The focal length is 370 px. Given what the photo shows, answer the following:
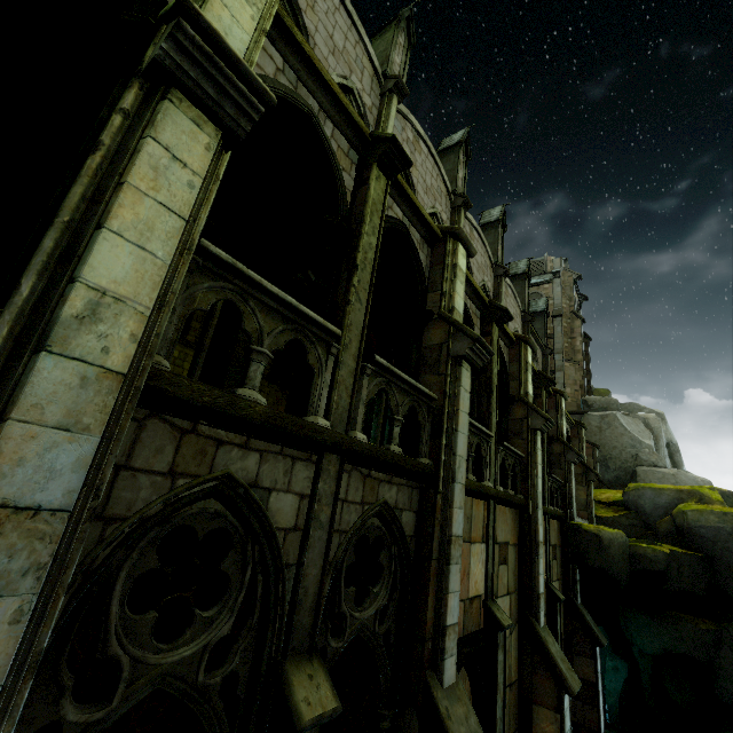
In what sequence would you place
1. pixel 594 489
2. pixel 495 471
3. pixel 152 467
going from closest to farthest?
pixel 152 467 < pixel 495 471 < pixel 594 489

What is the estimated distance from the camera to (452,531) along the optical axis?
6.29 metres

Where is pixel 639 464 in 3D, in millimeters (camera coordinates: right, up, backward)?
(19005, -6813, -25500)

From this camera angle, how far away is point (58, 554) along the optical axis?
222 cm

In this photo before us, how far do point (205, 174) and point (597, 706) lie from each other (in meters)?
19.0

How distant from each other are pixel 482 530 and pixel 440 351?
4.50 metres

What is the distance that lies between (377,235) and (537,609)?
10.7 m

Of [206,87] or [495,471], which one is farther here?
[495,471]

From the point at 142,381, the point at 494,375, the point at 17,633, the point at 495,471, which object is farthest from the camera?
the point at 494,375

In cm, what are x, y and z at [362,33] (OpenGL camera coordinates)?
(-14, 1124, -1238)

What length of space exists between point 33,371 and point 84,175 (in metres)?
1.47

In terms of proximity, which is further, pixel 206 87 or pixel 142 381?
pixel 206 87

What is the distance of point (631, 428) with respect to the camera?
27.8 meters

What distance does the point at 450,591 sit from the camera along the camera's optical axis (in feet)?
19.7

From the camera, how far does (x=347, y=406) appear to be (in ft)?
16.9

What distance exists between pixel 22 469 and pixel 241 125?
3167mm

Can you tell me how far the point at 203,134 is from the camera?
3209 mm

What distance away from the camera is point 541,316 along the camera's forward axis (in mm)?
31516

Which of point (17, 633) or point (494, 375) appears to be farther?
point (494, 375)

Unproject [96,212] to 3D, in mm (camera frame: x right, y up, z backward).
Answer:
(-1920, 1097, -2609)

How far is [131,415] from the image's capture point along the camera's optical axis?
2711 mm

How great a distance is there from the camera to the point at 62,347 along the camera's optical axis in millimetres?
2279

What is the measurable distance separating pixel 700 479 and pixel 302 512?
30.2 m
